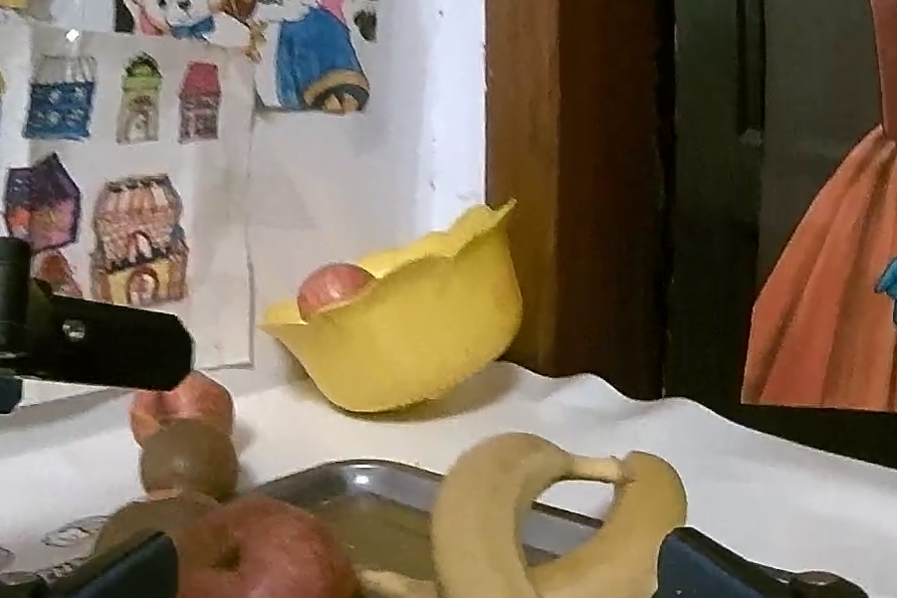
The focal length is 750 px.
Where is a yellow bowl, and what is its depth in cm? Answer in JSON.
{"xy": [439, 313], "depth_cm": 48.7}
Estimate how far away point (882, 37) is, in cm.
67.9
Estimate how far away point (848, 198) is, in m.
0.739
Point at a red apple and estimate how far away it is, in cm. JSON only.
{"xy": [268, 583], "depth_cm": 25.6}
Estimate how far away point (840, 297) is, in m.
0.770
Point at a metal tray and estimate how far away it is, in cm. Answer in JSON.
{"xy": [372, 502], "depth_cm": 41.5}
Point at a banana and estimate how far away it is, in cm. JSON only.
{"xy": [594, 588], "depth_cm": 26.9}
